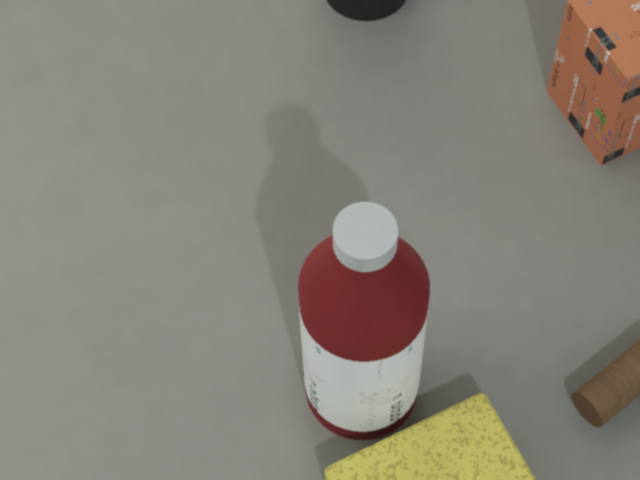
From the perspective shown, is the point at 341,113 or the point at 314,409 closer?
the point at 314,409

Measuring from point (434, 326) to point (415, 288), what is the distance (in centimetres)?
15.5

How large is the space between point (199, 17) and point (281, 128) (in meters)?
0.106

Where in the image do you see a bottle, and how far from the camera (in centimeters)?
(363,324), 65.5 centimeters

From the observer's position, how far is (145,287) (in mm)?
829

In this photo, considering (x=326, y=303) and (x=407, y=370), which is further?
(x=407, y=370)

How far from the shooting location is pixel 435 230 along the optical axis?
84.4 cm

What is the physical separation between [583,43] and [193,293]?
0.911 ft

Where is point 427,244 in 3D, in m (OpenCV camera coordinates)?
(0.066, 0.003, 0.839)

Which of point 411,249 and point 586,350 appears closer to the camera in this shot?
point 411,249

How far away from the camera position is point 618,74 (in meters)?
0.787

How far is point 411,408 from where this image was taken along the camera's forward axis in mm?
781

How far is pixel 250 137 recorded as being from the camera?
878 millimetres

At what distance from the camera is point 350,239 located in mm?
625

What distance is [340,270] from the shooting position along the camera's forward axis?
25.32 inches

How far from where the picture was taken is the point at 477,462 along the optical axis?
0.741 metres

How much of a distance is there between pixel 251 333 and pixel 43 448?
0.451 feet

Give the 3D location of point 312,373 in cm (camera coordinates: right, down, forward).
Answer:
(-0.4, 7.1, 72.9)
